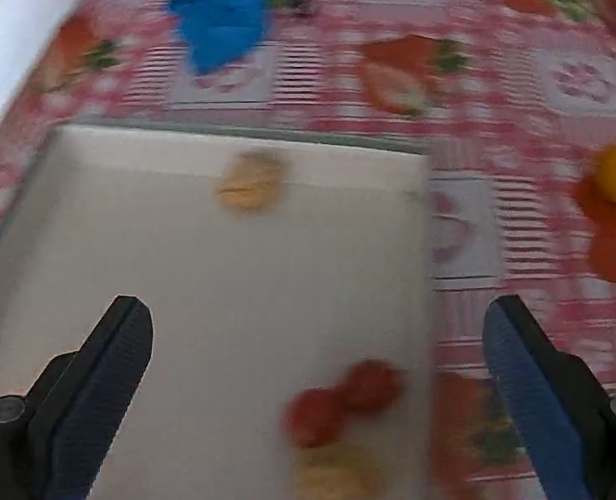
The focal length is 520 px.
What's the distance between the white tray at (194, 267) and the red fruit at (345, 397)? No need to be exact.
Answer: 10 cm
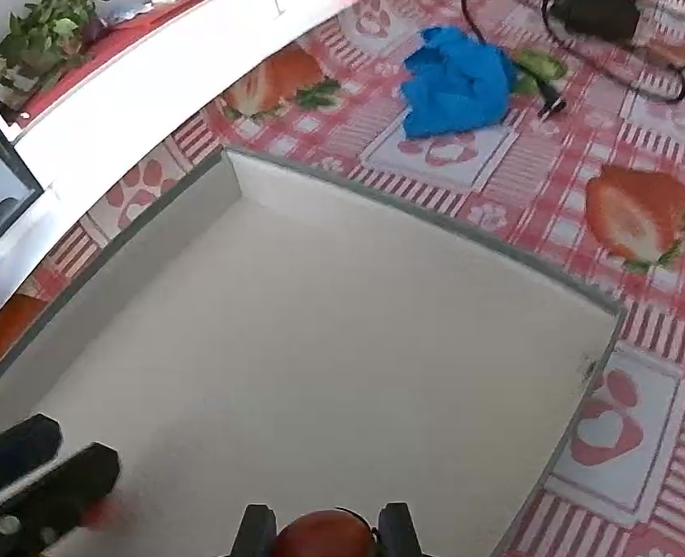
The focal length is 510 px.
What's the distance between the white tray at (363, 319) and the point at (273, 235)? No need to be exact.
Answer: 7 cm
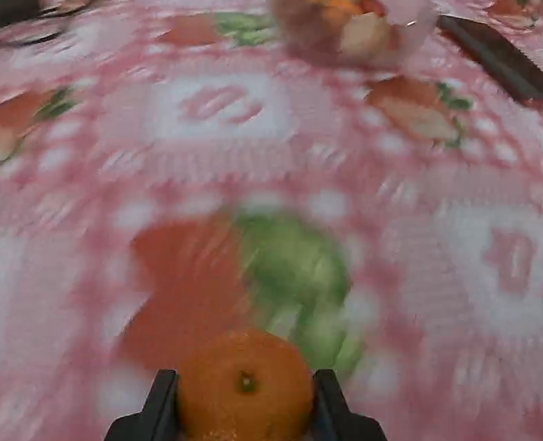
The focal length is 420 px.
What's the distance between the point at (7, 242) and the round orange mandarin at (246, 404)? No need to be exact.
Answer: 13 cm
